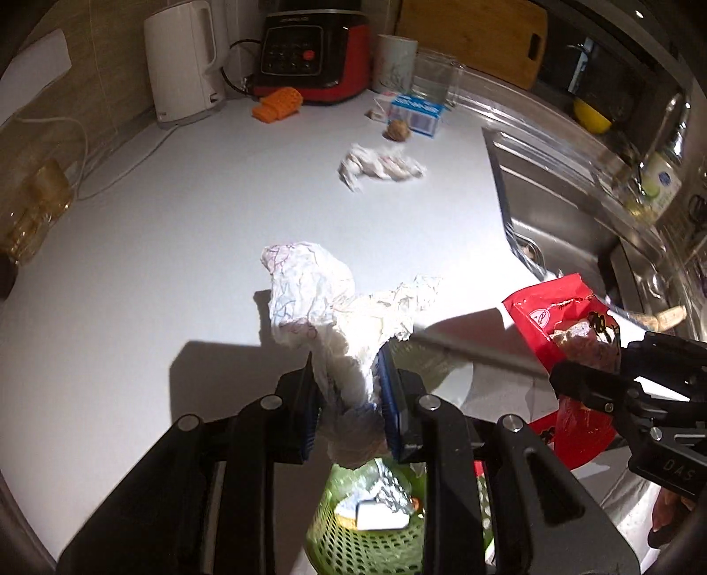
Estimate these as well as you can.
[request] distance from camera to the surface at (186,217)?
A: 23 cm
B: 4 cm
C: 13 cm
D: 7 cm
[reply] A
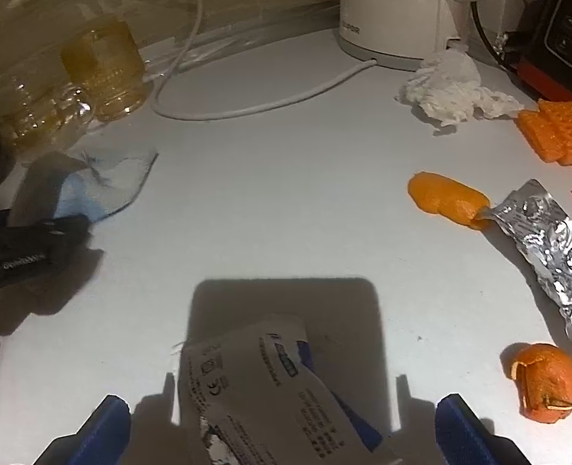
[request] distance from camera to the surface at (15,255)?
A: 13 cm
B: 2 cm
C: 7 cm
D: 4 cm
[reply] A
